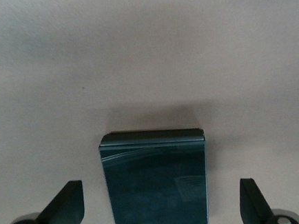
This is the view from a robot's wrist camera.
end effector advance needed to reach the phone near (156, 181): 0.7 inches
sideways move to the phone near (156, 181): left 0.2 inches
